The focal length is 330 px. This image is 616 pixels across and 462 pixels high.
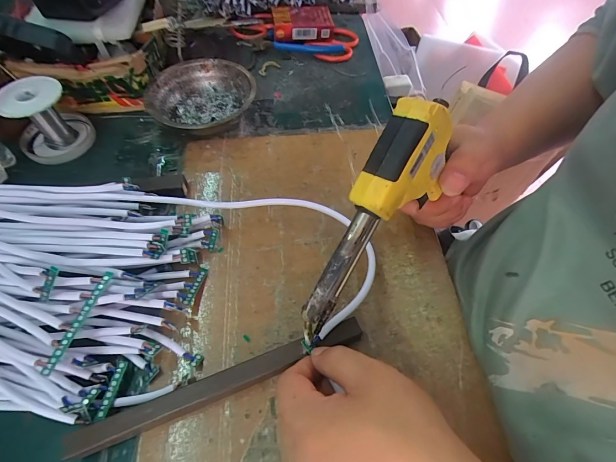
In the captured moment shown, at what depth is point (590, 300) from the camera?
8.42 inches

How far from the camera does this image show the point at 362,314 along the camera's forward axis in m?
0.289

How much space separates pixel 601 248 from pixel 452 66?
0.799 metres

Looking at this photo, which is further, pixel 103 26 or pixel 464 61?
pixel 464 61

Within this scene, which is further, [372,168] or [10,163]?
[10,163]

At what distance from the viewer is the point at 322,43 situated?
1.620ft

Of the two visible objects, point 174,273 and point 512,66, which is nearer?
point 174,273

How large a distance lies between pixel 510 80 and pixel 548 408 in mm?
928

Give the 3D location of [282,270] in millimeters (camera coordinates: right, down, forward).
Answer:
(-24, 37, 311)

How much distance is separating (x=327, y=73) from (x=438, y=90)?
53.4 centimetres

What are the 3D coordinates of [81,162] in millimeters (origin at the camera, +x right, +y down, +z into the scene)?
(-262, -80, 387)

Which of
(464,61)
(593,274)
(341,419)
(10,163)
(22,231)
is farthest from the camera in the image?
(464,61)

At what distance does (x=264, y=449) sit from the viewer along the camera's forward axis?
23.8 centimetres

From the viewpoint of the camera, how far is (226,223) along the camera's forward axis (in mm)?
337

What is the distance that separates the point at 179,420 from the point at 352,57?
1.612 ft

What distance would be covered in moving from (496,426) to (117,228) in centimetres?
33.9

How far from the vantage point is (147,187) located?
1.117ft

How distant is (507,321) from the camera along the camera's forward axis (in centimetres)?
24.3

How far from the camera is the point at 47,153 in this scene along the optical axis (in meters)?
0.391

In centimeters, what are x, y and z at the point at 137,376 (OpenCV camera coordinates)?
(-13.6, 11.5, 26.6)

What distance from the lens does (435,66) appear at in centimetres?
87.2

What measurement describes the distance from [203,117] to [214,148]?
0.127 feet

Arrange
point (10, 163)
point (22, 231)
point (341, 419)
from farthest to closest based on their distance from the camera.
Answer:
point (10, 163) → point (22, 231) → point (341, 419)
